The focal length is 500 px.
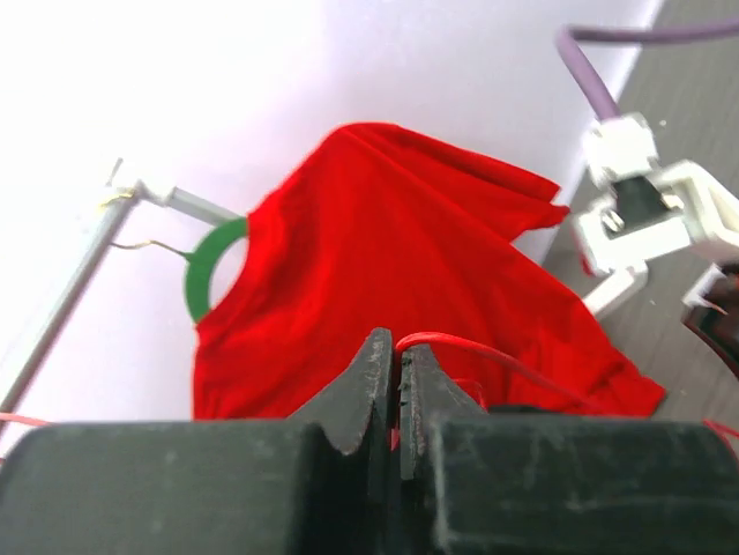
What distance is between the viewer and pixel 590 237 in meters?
0.17

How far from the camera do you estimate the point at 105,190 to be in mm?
446

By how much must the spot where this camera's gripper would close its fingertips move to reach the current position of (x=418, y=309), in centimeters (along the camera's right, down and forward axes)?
(4.8, 1.7, 40.8)

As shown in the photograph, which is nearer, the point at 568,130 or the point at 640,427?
the point at 640,427

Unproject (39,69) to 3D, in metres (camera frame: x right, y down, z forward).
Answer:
(-0.347, -0.219, 0.546)

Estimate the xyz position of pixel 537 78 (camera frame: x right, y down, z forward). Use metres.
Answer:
(0.249, -0.294, 0.721)

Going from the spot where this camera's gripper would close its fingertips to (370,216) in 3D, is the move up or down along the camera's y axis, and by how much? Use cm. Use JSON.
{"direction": "up", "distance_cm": 8.3}

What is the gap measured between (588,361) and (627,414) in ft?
0.24

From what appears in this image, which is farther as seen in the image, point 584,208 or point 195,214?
point 584,208

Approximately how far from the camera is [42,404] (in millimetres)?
652

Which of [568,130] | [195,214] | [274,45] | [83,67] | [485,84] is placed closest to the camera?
[195,214]

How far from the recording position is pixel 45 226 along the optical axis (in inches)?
22.44

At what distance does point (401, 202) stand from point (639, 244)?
0.39 meters

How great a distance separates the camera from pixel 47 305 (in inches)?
14.33

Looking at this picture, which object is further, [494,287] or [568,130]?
[568,130]

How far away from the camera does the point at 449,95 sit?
0.68 meters

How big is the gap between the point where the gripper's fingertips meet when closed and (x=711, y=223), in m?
0.11

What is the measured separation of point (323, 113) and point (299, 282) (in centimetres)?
25.5

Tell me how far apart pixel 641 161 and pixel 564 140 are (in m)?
0.65

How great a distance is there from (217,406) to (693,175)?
16.48 inches

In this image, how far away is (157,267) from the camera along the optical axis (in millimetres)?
661

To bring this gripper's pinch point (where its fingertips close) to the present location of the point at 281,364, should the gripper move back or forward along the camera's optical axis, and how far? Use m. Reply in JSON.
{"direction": "forward", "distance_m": 0.342}

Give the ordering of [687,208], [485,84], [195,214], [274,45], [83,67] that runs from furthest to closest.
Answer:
[485,84] → [274,45] → [83,67] → [195,214] → [687,208]

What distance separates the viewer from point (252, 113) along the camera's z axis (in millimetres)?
615

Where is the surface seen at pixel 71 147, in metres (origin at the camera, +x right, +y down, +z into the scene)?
(-0.326, -0.142, 0.566)

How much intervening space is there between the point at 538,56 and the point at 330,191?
424mm

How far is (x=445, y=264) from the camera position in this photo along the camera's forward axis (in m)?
0.56
